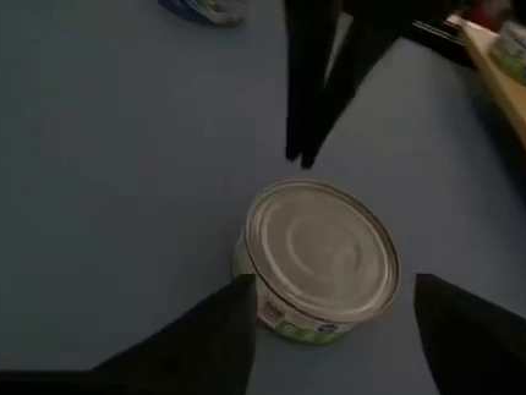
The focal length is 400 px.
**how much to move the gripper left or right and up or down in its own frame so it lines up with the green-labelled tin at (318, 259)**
left: 0.002 m, down: 0.023 m

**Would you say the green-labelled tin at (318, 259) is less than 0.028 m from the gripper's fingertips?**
nope

